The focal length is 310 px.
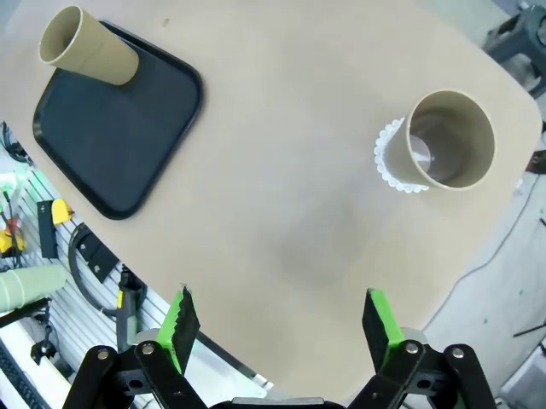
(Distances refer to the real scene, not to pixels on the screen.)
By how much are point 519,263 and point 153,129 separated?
158.0 centimetres

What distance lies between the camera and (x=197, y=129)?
0.417m

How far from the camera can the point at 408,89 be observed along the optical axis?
36.9 cm

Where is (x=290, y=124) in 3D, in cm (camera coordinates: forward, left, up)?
(39.7, -1.7, 11.5)

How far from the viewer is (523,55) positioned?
986mm

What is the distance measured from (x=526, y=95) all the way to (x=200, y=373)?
2.550 feet

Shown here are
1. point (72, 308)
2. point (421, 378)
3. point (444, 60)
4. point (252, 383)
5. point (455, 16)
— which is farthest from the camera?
point (455, 16)

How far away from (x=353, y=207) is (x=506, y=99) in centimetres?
28.9

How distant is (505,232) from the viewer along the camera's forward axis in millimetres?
1165

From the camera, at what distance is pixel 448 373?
0.257 feet

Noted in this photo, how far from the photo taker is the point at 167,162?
425 mm

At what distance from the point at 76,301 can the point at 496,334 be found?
1746 mm

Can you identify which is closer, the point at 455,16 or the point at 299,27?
the point at 299,27

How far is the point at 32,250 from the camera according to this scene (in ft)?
2.187

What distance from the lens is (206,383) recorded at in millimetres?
567

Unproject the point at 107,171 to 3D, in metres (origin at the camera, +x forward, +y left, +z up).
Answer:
(0.442, 0.274, 0.065)

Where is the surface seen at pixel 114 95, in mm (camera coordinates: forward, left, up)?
(430, 265, 191)

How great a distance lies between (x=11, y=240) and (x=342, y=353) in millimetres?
864

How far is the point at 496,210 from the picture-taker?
0.359 m

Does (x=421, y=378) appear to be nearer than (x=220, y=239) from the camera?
Yes

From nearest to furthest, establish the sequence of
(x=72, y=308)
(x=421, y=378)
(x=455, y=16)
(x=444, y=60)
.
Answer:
(x=421, y=378), (x=444, y=60), (x=72, y=308), (x=455, y=16)

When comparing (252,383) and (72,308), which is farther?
(72,308)

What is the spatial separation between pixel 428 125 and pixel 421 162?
0.047 metres
